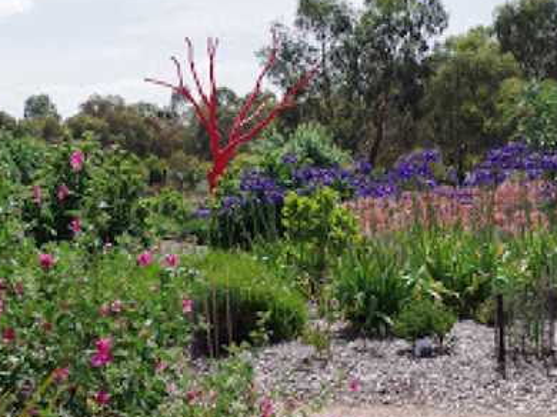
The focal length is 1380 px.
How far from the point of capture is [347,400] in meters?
8.38

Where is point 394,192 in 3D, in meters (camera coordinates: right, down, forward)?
(1.23, -0.17, 14.64)

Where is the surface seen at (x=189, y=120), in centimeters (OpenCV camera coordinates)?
(-314, -309, 4894)

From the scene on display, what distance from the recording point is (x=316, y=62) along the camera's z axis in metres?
36.2

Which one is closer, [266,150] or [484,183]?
[484,183]

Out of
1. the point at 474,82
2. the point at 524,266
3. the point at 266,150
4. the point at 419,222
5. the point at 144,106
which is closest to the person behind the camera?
the point at 524,266

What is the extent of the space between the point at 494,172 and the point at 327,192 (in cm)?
415

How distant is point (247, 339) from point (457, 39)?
1134 inches

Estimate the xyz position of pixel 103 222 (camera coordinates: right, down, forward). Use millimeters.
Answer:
(-688, 54, 5444)

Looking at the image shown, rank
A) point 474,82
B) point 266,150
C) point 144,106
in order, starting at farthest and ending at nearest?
point 144,106
point 474,82
point 266,150

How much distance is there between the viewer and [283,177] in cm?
1636

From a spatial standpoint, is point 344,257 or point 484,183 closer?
point 344,257

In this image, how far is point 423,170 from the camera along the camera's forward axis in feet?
47.9

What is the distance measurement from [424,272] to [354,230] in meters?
1.16

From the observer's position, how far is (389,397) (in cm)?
843

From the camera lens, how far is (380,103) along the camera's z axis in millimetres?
36606

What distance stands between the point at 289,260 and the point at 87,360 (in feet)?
24.6

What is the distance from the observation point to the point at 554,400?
8.15 meters

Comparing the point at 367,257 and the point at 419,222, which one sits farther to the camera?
the point at 419,222

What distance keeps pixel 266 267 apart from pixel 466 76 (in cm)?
2437

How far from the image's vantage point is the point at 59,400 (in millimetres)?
4366

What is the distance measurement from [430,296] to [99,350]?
20.7ft

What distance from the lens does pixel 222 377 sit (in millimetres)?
4604
